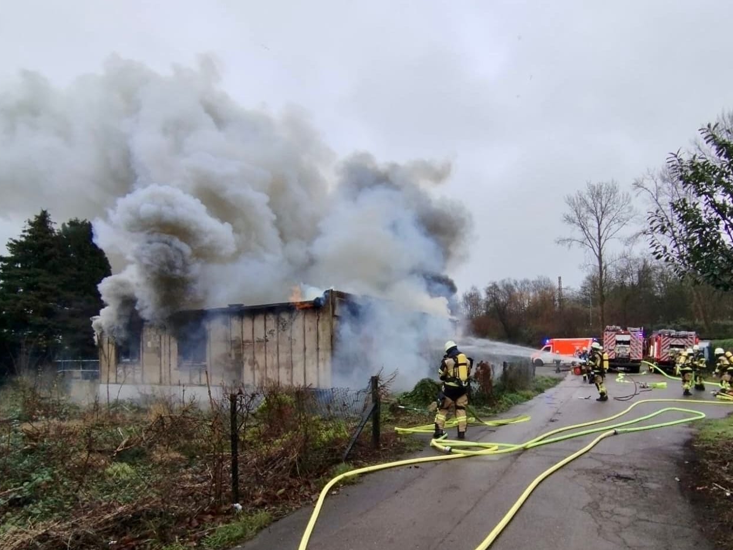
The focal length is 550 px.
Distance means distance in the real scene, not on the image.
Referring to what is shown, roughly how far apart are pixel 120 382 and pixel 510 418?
13.3 meters

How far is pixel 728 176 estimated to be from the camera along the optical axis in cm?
678

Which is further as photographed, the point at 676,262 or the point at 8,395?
the point at 8,395

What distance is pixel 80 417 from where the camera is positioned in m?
10.2

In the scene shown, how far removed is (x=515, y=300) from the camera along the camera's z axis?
2098 inches

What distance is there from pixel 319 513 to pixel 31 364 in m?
22.2

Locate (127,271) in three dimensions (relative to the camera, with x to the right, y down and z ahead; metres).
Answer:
(-7.89, -0.11, 18.12)

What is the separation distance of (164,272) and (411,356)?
836cm

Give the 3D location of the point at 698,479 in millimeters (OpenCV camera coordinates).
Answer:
(3783, 2339, 6382)

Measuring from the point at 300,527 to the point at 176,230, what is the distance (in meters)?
14.6

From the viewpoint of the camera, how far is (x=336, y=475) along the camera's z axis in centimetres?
644

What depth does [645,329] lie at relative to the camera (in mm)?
43276

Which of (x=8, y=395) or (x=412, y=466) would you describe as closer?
(x=412, y=466)

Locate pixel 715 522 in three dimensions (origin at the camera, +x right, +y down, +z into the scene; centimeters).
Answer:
(306, 218, 492)

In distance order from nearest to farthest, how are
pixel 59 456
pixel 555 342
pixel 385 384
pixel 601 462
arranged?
pixel 59 456, pixel 601 462, pixel 385 384, pixel 555 342

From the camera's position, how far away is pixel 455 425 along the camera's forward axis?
1015cm

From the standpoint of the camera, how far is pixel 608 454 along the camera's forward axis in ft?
25.4

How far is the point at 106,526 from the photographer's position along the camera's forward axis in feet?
15.1

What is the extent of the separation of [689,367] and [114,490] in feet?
52.4

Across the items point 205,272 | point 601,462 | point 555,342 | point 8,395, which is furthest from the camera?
point 555,342

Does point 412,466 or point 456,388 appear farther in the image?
point 456,388

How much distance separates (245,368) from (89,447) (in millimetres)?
10801

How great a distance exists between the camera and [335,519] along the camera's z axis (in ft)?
16.8
